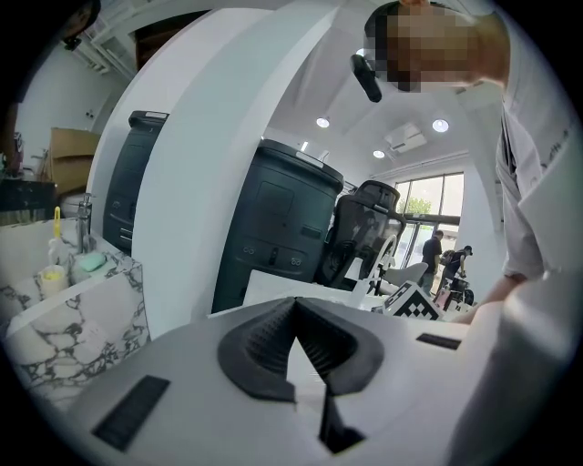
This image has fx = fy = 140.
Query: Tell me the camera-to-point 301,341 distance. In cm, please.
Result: 9 cm
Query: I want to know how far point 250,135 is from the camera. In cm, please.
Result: 34 cm
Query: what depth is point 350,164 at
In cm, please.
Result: 535 cm
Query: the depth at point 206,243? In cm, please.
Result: 32 cm
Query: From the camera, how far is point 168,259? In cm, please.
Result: 26 cm
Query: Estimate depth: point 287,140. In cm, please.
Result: 510 cm
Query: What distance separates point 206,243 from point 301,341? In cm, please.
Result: 32 cm
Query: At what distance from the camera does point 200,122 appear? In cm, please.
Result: 23 cm
